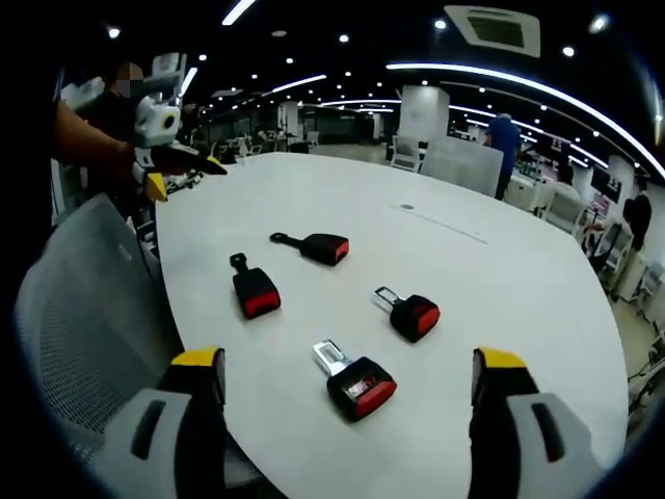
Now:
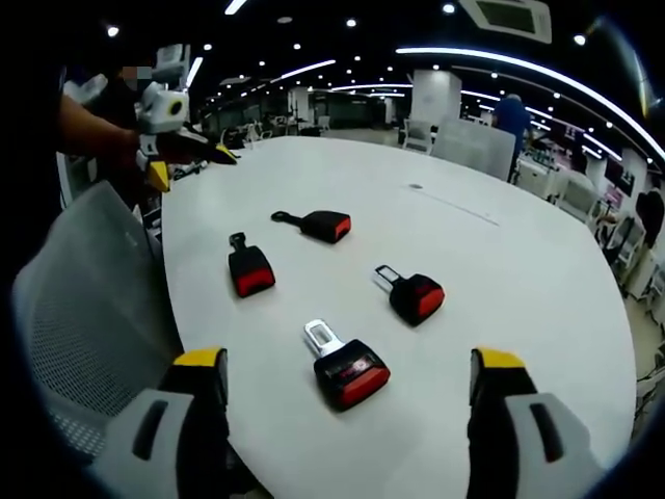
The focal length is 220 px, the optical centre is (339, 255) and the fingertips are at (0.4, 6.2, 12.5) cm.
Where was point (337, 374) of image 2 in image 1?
[350, 389]
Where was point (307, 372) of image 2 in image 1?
[319, 389]
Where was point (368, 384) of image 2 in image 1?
[378, 396]
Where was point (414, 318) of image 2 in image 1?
[413, 336]
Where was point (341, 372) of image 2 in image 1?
[353, 387]
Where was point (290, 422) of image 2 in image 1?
[306, 435]
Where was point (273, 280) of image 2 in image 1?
[279, 302]
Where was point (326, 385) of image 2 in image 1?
[340, 399]
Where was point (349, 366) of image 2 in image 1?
[360, 381]
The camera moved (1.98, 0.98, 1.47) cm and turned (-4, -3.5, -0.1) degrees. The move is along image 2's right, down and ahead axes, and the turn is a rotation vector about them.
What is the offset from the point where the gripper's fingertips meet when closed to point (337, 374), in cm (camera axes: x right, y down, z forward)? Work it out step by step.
In image 1: (350, 389)
Lens distortion: noticeable, but triangulation still works here
Corrected for the turn = (350, 389) rotated by (4, 3.5, 0.1) degrees = (363, 369)
Disparity in x = 363 - 337 = 26 px
Pixels from centre = 363 - 339 = 24 px
Depth = (focal length * move right - pixels from centre * move ahead) / disparity = (220 * 1.98 - 24 * 1.47) / 26 = (435.6 - 35.28) / 26 = 400.32 / 26 = 15.4 cm
Right of the camera ≈ -0.2 cm
Down from the camera ≈ 9.3 cm
From the fingertips = (right, down, depth) - fingertips = (-0.2, 9.3, 15.4) - (0.4, 6.2, 12.5) = (-0.6, 3.1, 2.9) cm
If I closed now, would that point be between the fingertips? no
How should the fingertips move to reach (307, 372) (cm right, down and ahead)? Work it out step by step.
In image 1: (319, 389)
Lens distortion: noticeable, but triangulation still works here
Corrected for the turn = (319, 389) rotated by (4, 3.5, 0.1) degrees = (333, 368)
Disparity in x = 333 - 307 = 26 px
Pixels from centre = 333 - 339 = -6 px
Depth = (focal length * move right - pixels from centre * move ahead) / disparity = (220 * 1.98 - (-6) * 1.47) / 26 = (435.6 - (-8.82)) / 26 = 444.42 / 26 = 17.1 cm
Right of the camera ≈ -2.9 cm
Down from the camera ≈ 10.2 cm
From the fingertips = (right, down, depth) - fingertips = (-2.9, 10.2, 17.1) - (0.4, 6.2, 12.5) = (-3.3, 4.0, 4.6) cm
If I closed now, would that point be between the fingertips? no
